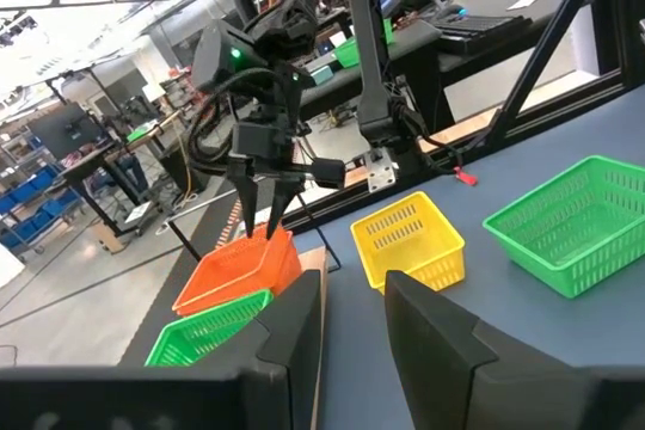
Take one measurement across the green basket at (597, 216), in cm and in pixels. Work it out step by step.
True span ≈ 12.1 cm
Opposite edges: (568, 168), (627, 264)
Span in pixels = √((627 - 568)² + (264 - 168)²) = 113 px
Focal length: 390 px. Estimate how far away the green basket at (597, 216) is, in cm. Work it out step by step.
Depth = focal length × true span / span in pixels = 390 × 12.1 / 113 = 41.8 cm
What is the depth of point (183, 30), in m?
4.405
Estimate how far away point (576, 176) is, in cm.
43.3
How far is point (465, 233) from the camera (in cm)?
51.3
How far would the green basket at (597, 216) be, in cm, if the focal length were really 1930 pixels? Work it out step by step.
Depth = focal length × true span / span in pixels = 1930 × 12.1 / 113 = 206.7 cm
